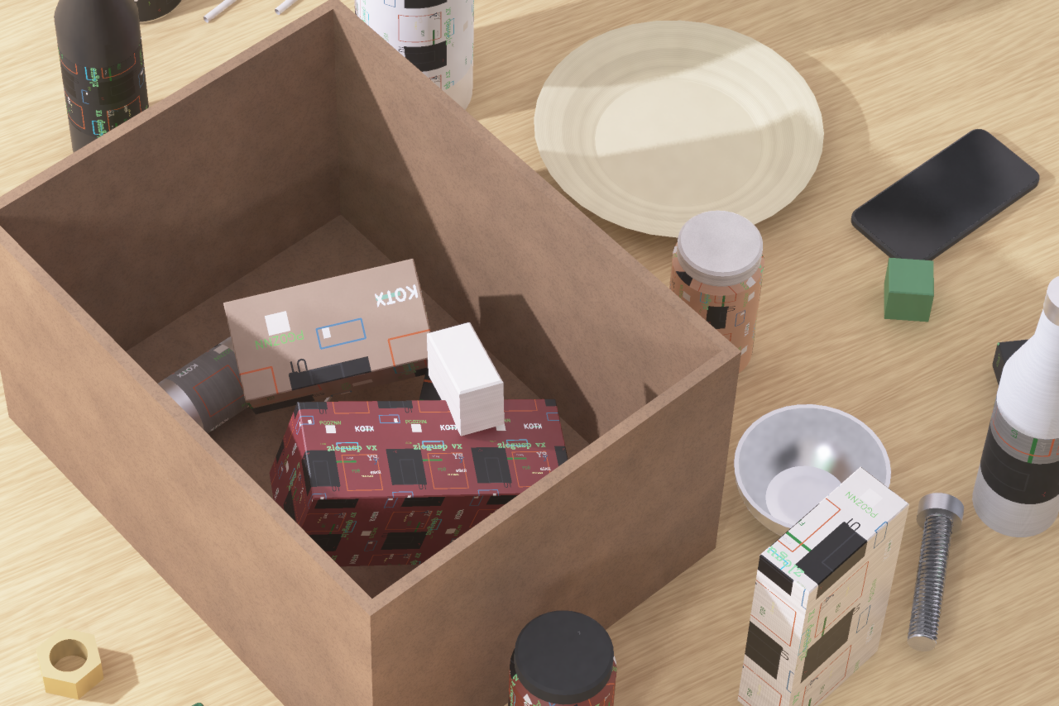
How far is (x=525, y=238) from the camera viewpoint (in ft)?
6.68

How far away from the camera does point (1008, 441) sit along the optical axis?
2022 millimetres

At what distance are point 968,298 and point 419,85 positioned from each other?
1.488 feet

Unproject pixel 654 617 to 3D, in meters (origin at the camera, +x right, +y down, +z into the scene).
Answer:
(0.084, 0.177, 2.047)

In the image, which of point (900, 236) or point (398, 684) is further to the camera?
point (900, 236)

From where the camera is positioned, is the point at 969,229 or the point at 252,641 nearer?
the point at 252,641

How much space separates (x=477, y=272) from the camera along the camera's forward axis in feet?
6.96

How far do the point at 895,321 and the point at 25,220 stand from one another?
633 mm

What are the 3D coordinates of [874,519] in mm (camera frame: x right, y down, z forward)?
(213, 103, 1890)

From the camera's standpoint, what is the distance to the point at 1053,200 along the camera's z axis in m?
2.28

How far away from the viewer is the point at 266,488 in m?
2.10

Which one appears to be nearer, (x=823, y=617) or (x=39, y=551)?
(x=823, y=617)

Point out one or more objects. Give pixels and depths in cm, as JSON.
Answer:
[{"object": "jar", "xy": [563, 662], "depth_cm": 185.2}, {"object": "block", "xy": [466, 379], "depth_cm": 191.8}]

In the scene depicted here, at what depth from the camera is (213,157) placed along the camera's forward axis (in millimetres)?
2091

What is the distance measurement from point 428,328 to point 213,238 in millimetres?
205

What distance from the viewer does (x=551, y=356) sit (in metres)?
2.10

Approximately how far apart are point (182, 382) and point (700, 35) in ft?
1.70

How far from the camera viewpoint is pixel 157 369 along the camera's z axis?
215.9 cm
